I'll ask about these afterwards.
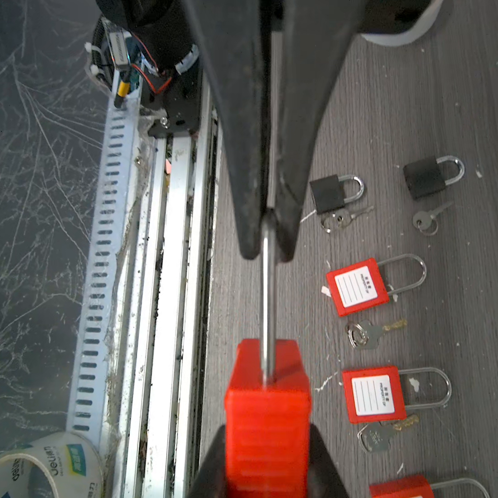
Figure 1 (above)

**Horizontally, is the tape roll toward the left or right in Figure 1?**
left

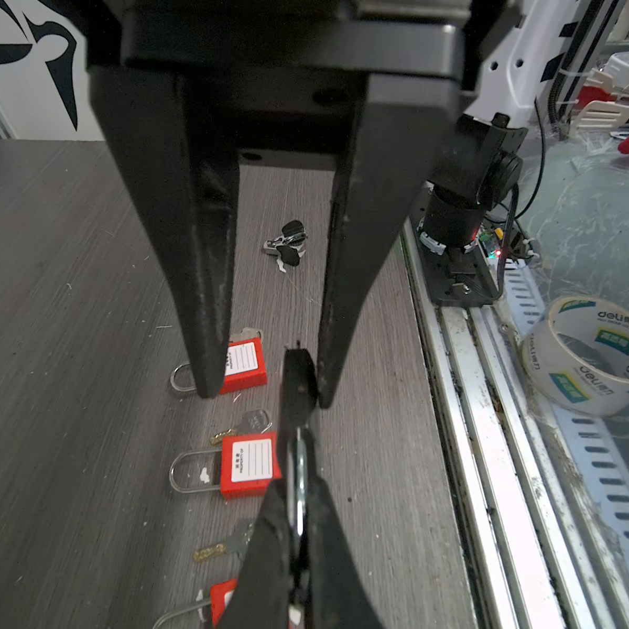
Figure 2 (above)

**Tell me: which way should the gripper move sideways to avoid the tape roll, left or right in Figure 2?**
left

